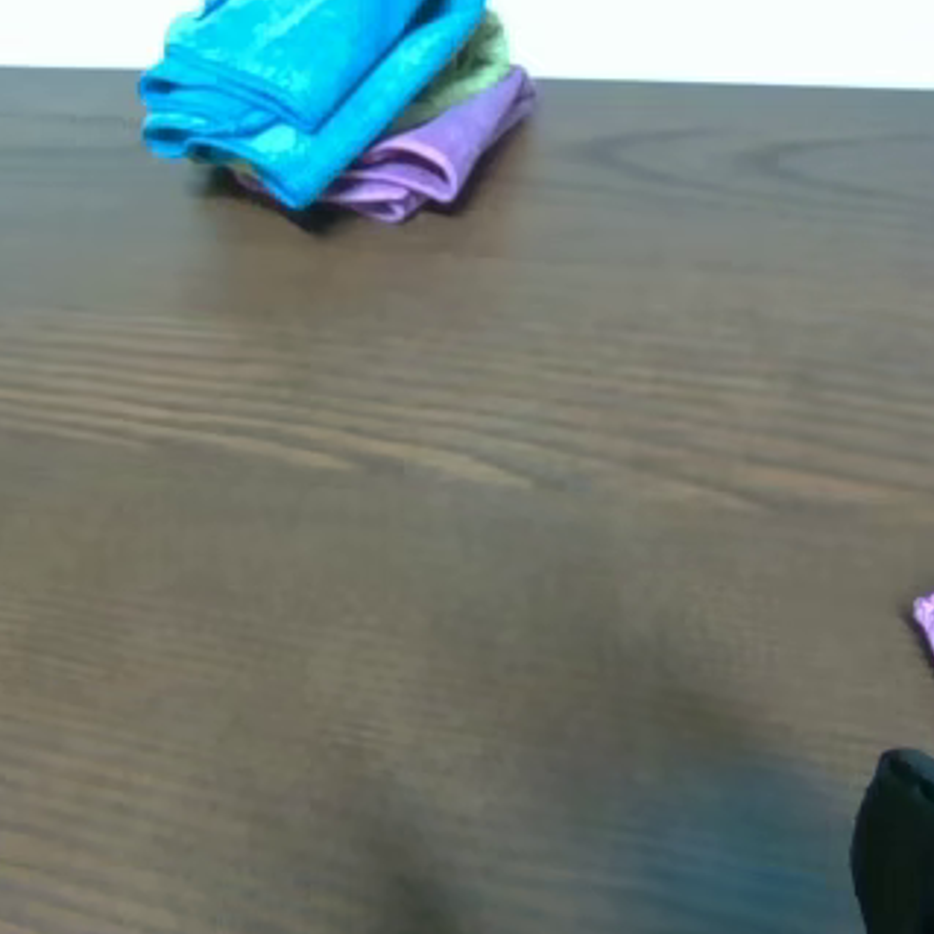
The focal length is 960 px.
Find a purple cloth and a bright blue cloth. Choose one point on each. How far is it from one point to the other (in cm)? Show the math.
Purple cloth: at (408, 174), depth ≈ 44.2 cm
Bright blue cloth: at (303, 60), depth ≈ 40.0 cm
Offset in the image plane ≈ 5.7 cm
Depth offset = 44.2 − 40.0 = 4.2 cm
Total distance = √(offset in the image plane² + depth offset²) = √(5.7² + 4.2²) = 7.1 cm
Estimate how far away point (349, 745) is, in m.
0.26
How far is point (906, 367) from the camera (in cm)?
36.2
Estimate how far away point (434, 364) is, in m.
0.38
